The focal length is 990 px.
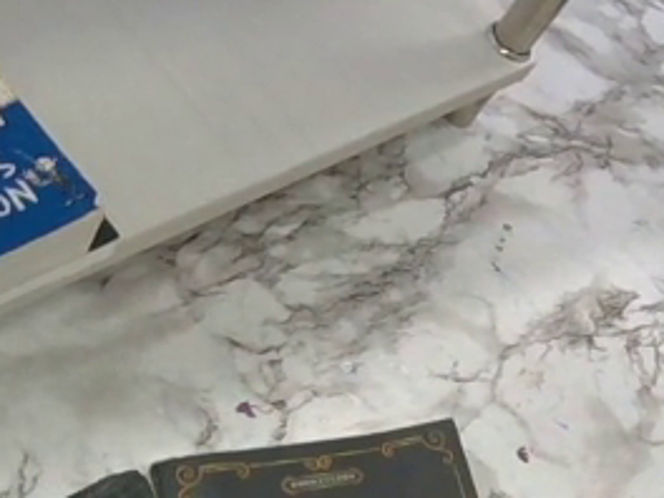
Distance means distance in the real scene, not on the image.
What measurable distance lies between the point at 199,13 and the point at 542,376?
26.0cm

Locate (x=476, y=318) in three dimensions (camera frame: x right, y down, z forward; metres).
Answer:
(0.082, 0.039, 0.554)

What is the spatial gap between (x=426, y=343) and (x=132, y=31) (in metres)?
0.208

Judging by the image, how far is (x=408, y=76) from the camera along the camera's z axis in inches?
21.36

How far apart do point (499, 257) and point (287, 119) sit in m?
0.172

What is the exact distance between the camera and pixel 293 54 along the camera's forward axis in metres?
0.514

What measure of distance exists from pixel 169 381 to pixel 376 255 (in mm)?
147

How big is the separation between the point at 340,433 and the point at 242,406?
0.161 ft

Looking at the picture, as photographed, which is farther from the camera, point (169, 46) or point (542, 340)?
point (542, 340)

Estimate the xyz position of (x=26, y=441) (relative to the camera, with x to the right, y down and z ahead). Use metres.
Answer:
(-0.122, 0.078, 0.412)

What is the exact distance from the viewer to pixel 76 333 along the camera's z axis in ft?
1.477

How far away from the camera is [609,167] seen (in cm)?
69.3

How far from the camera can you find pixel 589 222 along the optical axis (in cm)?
64.7

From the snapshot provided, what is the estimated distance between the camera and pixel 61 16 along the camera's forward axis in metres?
0.462

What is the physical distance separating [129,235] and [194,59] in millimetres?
112

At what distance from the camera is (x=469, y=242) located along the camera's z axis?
58.7cm

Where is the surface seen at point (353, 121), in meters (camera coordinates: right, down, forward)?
(0.012, -0.062, 0.503)

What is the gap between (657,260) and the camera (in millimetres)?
656

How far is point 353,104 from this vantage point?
51.1 centimetres

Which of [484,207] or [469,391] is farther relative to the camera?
[484,207]

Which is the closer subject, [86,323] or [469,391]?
[86,323]

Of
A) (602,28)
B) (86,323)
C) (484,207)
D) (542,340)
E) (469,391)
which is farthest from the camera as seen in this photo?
(602,28)

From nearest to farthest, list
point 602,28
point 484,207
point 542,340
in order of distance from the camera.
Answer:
point 542,340 → point 484,207 → point 602,28
